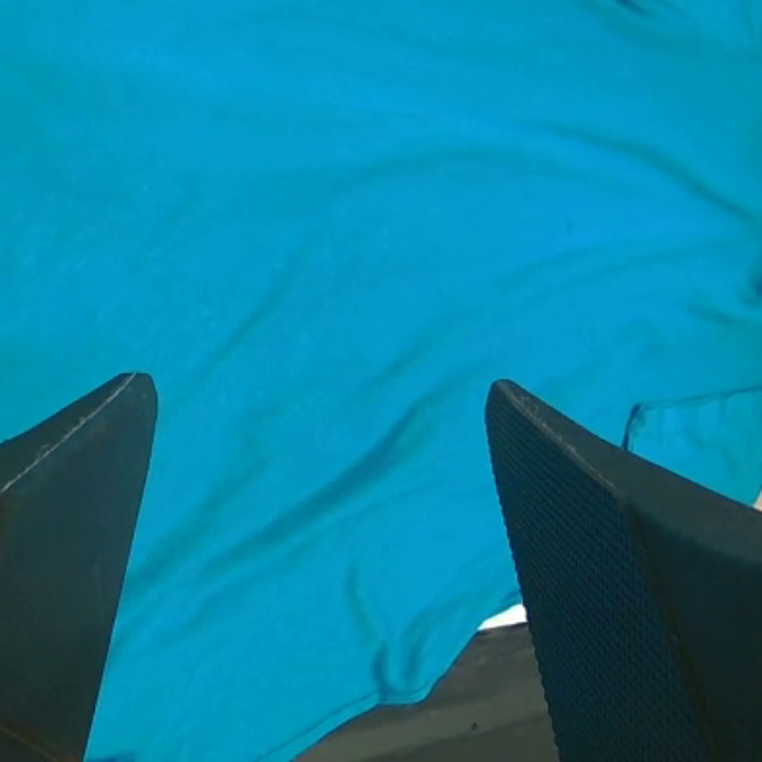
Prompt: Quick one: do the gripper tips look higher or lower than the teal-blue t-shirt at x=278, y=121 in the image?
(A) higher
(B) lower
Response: (B) lower

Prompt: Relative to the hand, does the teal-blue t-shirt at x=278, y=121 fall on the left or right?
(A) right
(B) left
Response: (B) left

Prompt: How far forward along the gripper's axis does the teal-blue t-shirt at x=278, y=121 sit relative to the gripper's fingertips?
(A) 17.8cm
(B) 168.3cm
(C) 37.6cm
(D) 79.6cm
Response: (A) 17.8cm

